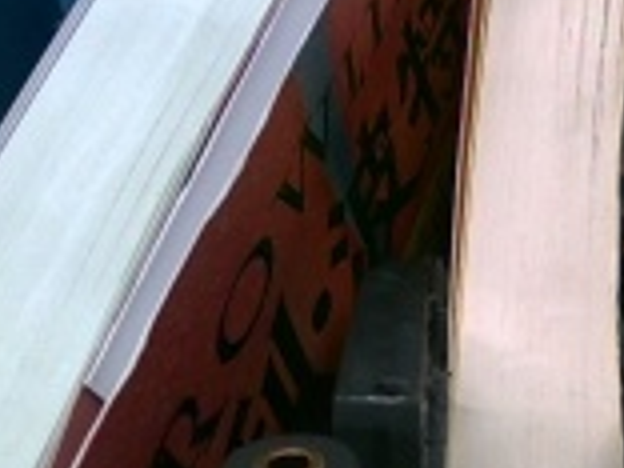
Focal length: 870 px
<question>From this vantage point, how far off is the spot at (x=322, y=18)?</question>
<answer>3 in</answer>
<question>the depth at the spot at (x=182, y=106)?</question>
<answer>3 in</answer>
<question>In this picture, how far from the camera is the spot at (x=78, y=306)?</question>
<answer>3 in</answer>
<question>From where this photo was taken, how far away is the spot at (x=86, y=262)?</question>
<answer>3 in</answer>
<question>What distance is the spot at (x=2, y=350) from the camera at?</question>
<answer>3 in</answer>
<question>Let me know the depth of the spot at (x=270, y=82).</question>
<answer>3 in</answer>
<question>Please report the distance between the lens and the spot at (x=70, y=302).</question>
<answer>3 in</answer>
